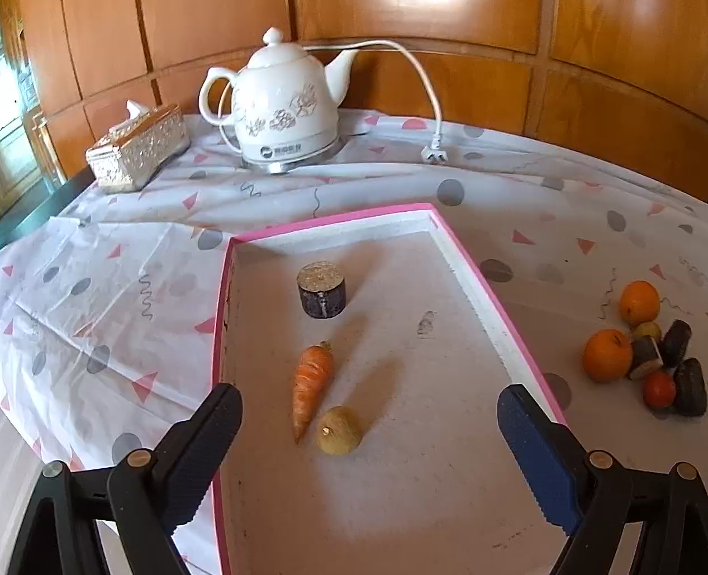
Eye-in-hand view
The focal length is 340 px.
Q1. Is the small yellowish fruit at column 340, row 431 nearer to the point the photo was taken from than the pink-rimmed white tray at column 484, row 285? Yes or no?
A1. Yes.

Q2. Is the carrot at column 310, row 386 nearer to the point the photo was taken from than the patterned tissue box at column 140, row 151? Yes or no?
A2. Yes.

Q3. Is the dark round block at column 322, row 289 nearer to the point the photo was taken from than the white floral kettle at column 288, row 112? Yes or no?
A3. Yes.

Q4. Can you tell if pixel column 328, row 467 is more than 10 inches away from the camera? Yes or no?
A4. No.

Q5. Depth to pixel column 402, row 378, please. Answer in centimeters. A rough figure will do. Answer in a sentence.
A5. In camera coordinates, pixel column 402, row 378 has a depth of 22 centimeters.

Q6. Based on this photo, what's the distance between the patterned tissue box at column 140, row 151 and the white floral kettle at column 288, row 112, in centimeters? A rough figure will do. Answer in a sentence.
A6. In the real scene, the patterned tissue box at column 140, row 151 and the white floral kettle at column 288, row 112 are separated by 28 centimeters, point to point.

